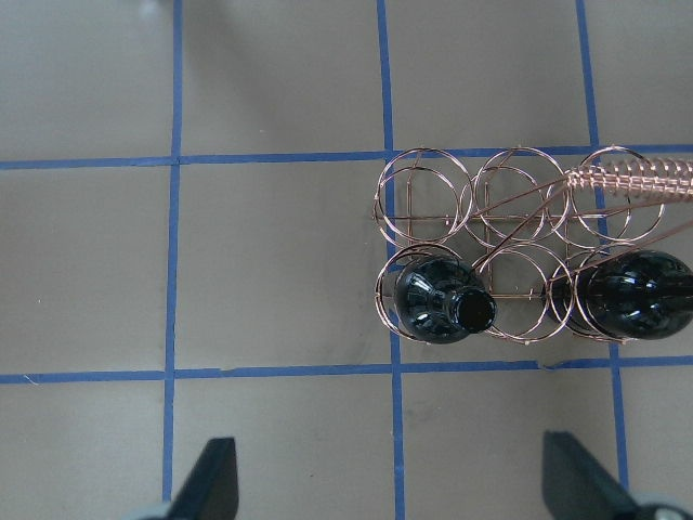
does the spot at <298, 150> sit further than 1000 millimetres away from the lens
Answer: no
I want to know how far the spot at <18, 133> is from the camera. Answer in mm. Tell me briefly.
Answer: Approximately 575 millimetres.
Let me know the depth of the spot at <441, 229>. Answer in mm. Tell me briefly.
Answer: 562 millimetres from the camera.
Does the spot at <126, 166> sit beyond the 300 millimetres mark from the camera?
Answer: yes
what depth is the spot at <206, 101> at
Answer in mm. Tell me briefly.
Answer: I'd say 580 millimetres.
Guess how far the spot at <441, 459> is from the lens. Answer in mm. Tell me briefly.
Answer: The spot at <441, 459> sits about 534 millimetres away.
